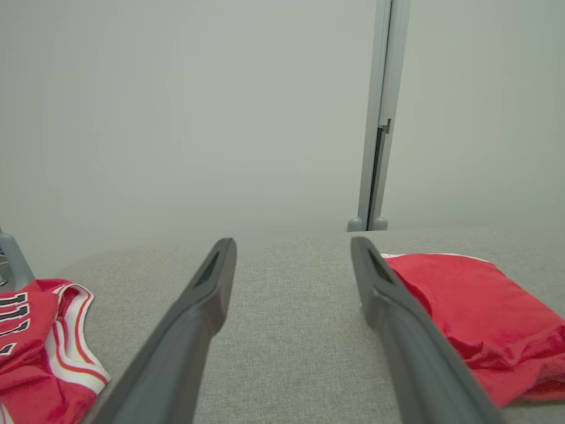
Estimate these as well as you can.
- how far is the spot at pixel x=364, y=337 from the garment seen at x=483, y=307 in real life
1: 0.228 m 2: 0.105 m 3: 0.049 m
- 2
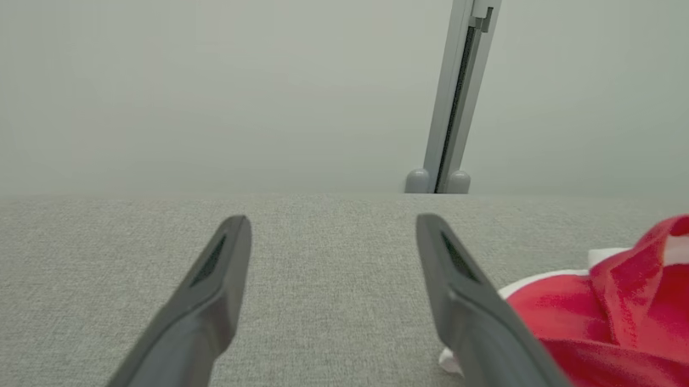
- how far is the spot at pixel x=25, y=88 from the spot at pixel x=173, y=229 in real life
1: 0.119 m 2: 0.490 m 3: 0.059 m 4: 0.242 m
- 2
